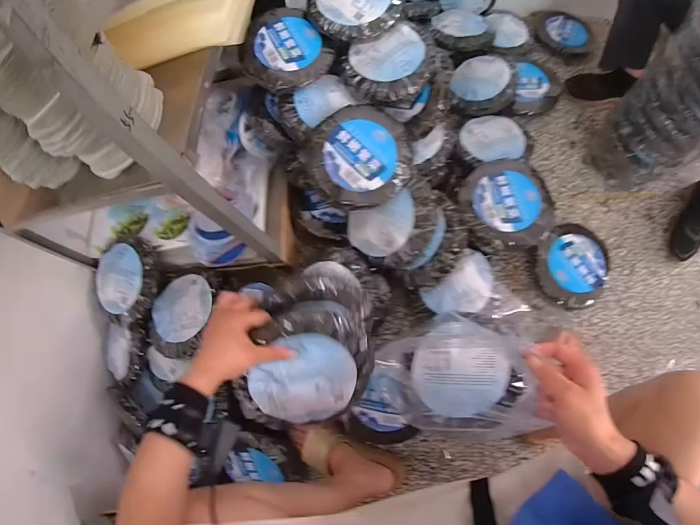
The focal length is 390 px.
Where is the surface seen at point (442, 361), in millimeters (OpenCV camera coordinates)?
(138, 153, 575)

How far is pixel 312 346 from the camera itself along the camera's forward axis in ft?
1.63

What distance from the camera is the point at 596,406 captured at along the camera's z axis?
29.6 cm

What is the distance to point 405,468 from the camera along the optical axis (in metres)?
0.75

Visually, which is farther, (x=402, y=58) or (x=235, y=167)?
(x=235, y=167)

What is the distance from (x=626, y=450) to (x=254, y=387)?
0.45 m

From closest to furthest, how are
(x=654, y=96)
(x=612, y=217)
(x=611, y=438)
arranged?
(x=611, y=438), (x=654, y=96), (x=612, y=217)

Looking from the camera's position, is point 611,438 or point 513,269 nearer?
point 611,438

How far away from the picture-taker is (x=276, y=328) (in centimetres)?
48.2

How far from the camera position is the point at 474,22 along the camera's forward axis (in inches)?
35.04

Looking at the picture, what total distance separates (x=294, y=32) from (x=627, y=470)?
2.862 feet

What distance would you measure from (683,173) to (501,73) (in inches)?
24.61

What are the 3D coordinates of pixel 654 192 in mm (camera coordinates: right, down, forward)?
(822, -192, 818)

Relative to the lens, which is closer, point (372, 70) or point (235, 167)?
point (372, 70)

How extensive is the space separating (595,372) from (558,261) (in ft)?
1.65

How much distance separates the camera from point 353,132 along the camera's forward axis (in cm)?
69.2

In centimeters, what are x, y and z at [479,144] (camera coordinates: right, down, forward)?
(28.9, -27.3, 83.4)

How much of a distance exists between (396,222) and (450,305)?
0.20m

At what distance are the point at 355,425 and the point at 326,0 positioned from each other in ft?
2.85

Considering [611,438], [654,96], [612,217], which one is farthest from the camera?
[612,217]

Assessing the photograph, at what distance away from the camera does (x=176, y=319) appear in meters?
0.72

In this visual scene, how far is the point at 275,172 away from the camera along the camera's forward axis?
2.799ft

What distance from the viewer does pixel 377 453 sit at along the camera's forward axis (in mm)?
737
